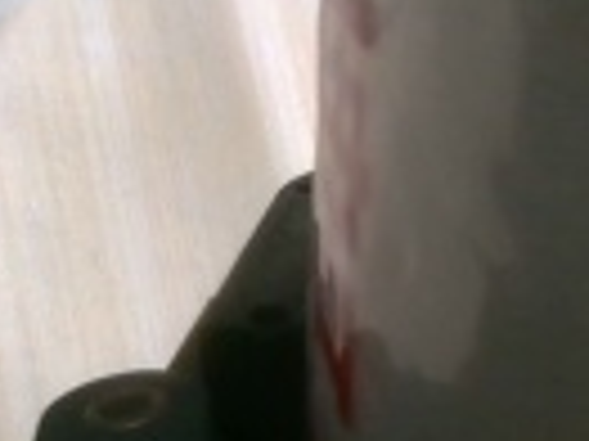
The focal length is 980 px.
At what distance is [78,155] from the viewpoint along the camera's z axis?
0.218 m

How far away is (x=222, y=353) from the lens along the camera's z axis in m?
0.086

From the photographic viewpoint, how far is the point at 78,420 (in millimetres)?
80

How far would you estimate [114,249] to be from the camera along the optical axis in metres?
0.218

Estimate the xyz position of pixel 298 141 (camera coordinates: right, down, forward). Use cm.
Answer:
(0.2, -2.2, 27.2)

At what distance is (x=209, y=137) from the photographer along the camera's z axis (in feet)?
0.809

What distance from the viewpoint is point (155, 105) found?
23.7cm

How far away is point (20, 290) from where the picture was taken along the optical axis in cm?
19.9

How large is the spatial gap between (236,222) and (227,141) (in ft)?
0.071

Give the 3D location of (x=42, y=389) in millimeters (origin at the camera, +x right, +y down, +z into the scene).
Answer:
(-45, 31, 196)

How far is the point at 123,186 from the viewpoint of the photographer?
0.223m

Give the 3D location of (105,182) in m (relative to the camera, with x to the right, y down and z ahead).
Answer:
(-0.039, -0.009, 0.221)

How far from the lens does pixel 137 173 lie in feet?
0.746
